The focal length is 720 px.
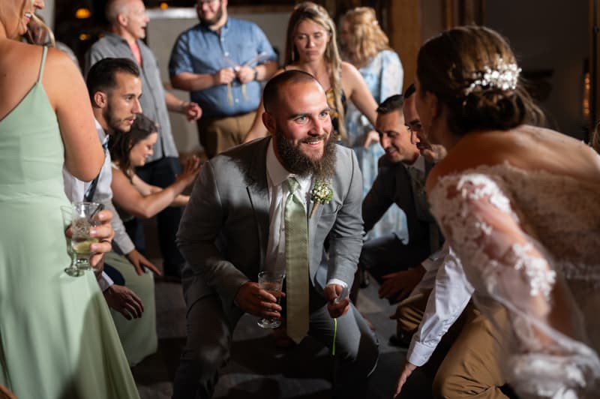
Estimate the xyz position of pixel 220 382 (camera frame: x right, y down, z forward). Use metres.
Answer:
(-0.36, 0.83, 3.26)

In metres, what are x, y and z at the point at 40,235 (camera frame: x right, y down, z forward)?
(-0.70, 0.10, 1.95)

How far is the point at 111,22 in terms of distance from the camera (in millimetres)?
4891

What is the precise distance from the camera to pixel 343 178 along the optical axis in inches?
113

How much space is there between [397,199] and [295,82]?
110cm

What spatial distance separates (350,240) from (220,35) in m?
2.59

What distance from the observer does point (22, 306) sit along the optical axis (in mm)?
1942

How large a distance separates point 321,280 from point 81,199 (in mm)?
990

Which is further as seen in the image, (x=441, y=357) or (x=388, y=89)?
(x=388, y=89)

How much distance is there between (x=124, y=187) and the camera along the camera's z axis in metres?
3.71

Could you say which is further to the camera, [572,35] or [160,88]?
[572,35]

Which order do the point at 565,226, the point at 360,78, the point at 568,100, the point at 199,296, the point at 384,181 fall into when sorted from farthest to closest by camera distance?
1. the point at 568,100
2. the point at 360,78
3. the point at 384,181
4. the point at 199,296
5. the point at 565,226

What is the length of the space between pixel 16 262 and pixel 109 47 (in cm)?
312

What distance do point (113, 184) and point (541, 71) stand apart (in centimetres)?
521

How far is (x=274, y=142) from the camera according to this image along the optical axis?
281 cm

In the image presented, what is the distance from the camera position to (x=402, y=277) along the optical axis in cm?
316

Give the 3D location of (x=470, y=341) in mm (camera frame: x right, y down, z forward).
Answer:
(596, 496, 2502)

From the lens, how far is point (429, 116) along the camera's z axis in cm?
185

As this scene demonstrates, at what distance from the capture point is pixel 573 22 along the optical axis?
7613 millimetres

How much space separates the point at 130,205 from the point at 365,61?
2.05 metres

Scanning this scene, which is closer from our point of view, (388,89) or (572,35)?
(388,89)

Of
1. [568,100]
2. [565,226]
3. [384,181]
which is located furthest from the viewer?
[568,100]

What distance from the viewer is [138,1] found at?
16.1 feet
